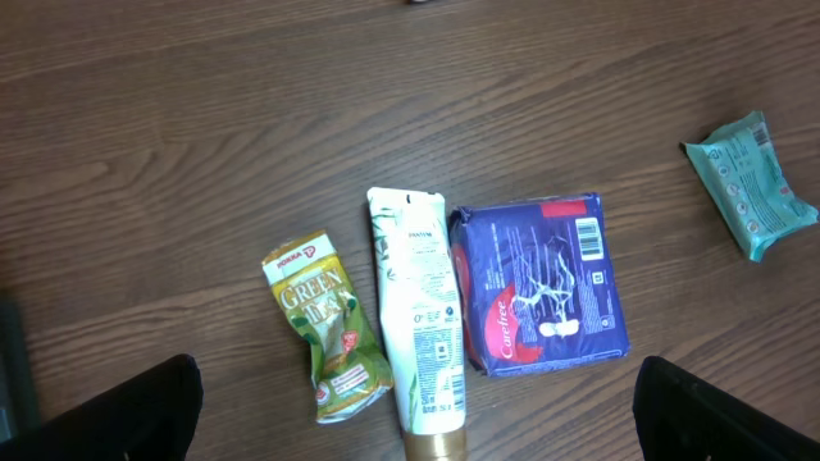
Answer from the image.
the green packet near column 736, row 161 horizontal offset from tool tip	Right by 30.3 centimetres.
the barcode near column 591, row 242 lateral offset from jaws	Right by 13.9 centimetres.
the purple pack near column 545, row 325 left or right of hand	Right.
lateral move to align with the white tube near column 419, row 305	Right by 0.7 centimetres.
the green packet near column 736, row 161 forward separation from the fingertips along the tool axis	30.3 centimetres.
